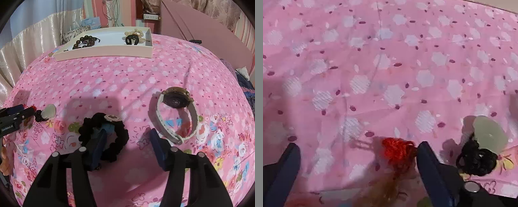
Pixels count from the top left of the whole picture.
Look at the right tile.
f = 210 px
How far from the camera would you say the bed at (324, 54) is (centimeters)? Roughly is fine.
around 16 centimeters

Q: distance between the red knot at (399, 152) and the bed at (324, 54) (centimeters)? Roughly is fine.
around 10 centimeters

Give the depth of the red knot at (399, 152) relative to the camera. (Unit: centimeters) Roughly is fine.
around 12 centimeters

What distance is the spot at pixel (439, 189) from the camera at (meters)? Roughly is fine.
around 0.09 meters

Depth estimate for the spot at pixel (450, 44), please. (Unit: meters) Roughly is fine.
around 0.19 meters

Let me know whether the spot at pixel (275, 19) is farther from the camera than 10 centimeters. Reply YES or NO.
YES

